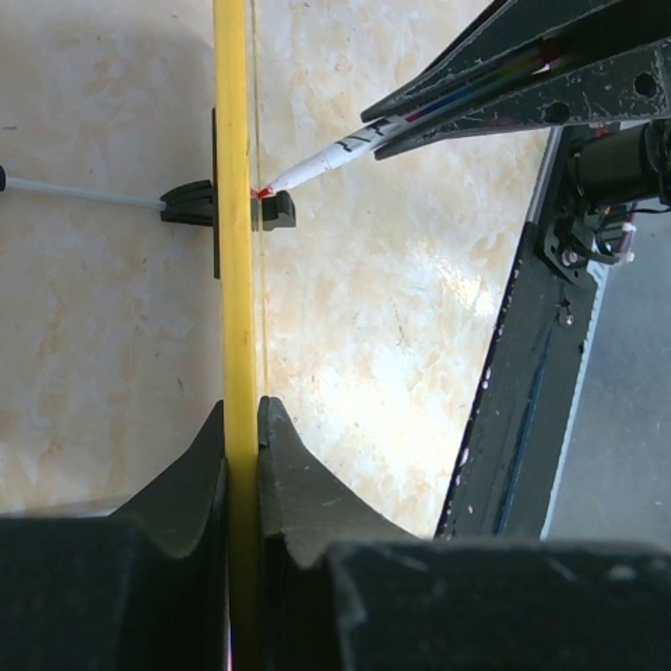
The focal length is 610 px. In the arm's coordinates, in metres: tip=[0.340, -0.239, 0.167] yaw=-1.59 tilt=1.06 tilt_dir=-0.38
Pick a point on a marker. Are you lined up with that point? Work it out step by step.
Marker: at (354, 146)
Spot straight below the gripper: (70, 400)
Offset right in the picture ≈ 0.092 m
Offset up in the picture ≈ 0.110 m
Picture right, in the arm's axes = (cos(yaw), sin(yaw)) = (cos(-1.59), sin(-1.59)) = (-0.019, -1.000)
Picture up, in the arm's axes = (-sin(yaw), cos(yaw)) = (1.000, -0.019)
Move = offset right × picture right + offset up × picture up = 0.092 × (-0.019, -1.000) + 0.110 × (1.000, -0.019) = (0.108, -0.094) m
Target = tip + move = (0.340, -0.239) + (0.108, -0.094) = (0.448, -0.333) m
Length of the move = √(0.108² + (-0.094)²) = 0.143 m
Lined up (within 0.02 m)? 0.143 ≥ 0.02, so no
